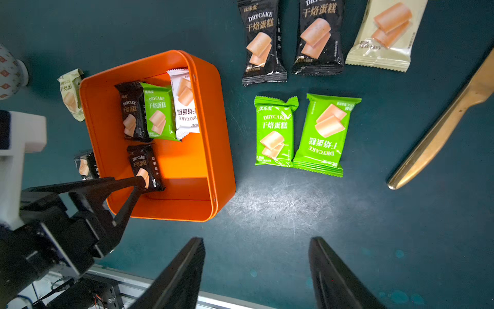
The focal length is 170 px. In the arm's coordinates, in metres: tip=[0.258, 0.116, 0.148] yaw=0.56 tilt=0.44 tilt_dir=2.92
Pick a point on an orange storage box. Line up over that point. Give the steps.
Orange storage box: at (187, 160)
Where the gripper would land: (288, 177)
Offset right in the image ~ -0.156 m
Offset up in the image ~ 0.011 m
Image right, in the arm's axes = (cos(yaw), sin(yaw)) = (cos(0.56), sin(0.56)) = (0.847, 0.531)
Image up, in the arm's axes = (-sin(yaw), cos(yaw)) = (-0.531, 0.847)
Move = offset right * image right + offset up * image up = -0.156 * (0.847, 0.531) + 0.011 * (-0.531, 0.847) = (-0.138, -0.074) m
Target = tip + move = (0.258, 0.116) + (-0.138, -0.074) = (0.120, 0.042) m
Length of the move = sqrt((-0.138)**2 + (-0.074)**2) = 0.157 m
Lined up before the move (within 0.02 m)? 0.157 >= 0.02, so no
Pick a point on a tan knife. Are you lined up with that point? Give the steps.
Tan knife: at (440, 125)
Where the gripper would land: (288, 177)
Offset right in the image ~ 0.142 m
Offset up in the image ~ 0.064 m
Image right, in the arm's axes = (cos(yaw), sin(yaw)) = (cos(0.56), sin(0.56)) = (0.847, 0.531)
Image up, in the arm's axes = (-sin(yaw), cos(yaw)) = (-0.531, 0.847)
Move = offset right * image right + offset up * image up = 0.142 * (0.847, 0.531) + 0.064 * (-0.531, 0.847) = (0.086, 0.130) m
Target = tip + move = (0.258, 0.116) + (0.086, 0.130) = (0.344, 0.246) m
Length of the move = sqrt(0.086**2 + 0.130**2) = 0.156 m
Lined up (within 0.02 m)? 0.156 >= 0.02, so no
